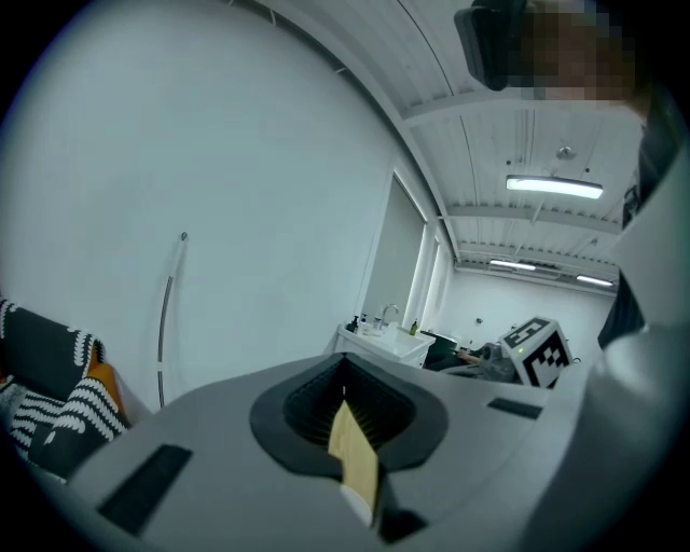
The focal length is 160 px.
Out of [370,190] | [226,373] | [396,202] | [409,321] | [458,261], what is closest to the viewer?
[226,373]

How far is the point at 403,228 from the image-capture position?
2.045 metres

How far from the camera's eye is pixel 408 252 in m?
2.256

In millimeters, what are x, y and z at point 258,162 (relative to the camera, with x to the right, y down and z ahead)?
(-400, -520, 608)

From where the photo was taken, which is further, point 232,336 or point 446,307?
point 446,307

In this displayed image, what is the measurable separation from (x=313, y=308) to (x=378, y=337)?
2.075 ft

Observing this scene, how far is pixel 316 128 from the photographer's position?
2.532 feet

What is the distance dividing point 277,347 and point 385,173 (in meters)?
1.602

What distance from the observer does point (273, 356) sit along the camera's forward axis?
804 mm

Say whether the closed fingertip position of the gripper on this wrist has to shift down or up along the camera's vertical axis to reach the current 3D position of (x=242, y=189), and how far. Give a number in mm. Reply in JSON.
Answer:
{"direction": "up", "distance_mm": 427}

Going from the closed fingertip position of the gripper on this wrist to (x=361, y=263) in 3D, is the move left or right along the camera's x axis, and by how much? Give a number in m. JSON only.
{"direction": "right", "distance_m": 0.117}

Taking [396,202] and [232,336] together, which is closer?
[232,336]

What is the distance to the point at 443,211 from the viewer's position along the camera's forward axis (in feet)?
8.180

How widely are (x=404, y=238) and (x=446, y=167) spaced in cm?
116.1

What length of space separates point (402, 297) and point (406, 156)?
1.879m

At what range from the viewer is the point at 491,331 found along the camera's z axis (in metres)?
3.884

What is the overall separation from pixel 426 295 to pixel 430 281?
46.0 cm

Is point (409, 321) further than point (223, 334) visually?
Yes

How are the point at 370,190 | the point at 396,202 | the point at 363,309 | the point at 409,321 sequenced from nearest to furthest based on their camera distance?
the point at 370,190 → the point at 363,309 → the point at 396,202 → the point at 409,321

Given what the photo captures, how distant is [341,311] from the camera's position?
3.760ft

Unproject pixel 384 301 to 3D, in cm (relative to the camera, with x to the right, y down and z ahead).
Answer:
(46.5, 31.2, 190.3)

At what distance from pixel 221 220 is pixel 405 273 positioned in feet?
7.337

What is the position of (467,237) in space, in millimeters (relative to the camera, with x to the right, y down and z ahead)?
(3113, -963, 3546)

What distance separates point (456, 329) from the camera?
14.552ft

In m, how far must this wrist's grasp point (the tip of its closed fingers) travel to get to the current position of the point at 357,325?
1.060

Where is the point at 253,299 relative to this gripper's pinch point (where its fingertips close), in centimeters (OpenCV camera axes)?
(-43.8, 5.9, 59.4)

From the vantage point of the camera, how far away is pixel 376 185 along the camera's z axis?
125.3 cm
